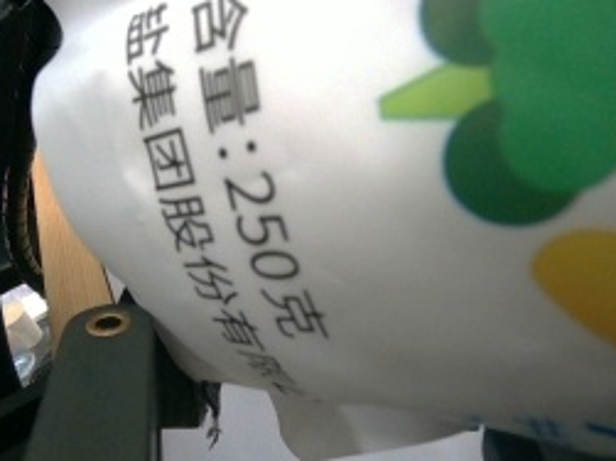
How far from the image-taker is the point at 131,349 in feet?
0.243

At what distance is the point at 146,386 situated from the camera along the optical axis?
68mm

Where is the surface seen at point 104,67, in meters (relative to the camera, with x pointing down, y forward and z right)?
(-0.022, 0.068, -0.027)

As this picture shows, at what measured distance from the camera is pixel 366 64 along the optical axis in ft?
0.163

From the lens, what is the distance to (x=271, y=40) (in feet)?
0.178

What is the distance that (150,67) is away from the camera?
63 mm

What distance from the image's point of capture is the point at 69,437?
5.9 centimetres

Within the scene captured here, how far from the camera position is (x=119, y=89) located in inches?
2.61

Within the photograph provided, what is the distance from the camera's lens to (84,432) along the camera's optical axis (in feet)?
0.197

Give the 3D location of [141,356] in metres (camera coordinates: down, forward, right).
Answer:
(0.018, 0.073, -0.023)

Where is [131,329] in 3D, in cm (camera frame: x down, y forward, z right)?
(1.5, 7.8, -2.7)

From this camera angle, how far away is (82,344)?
0.242ft
